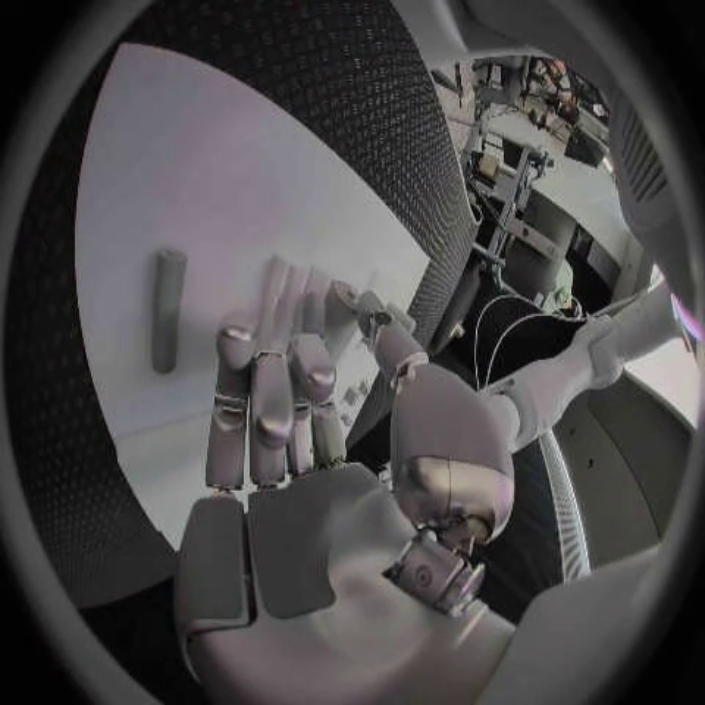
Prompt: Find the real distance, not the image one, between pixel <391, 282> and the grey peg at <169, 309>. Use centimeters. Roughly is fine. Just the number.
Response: 25

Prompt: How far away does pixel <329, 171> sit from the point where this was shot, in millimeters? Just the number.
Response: 121

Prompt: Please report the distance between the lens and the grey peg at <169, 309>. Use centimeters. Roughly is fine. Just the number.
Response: 8

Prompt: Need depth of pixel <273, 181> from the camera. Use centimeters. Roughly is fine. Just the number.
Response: 10

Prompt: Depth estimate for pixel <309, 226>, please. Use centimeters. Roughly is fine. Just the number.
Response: 13

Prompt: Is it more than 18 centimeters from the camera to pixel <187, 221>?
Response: No

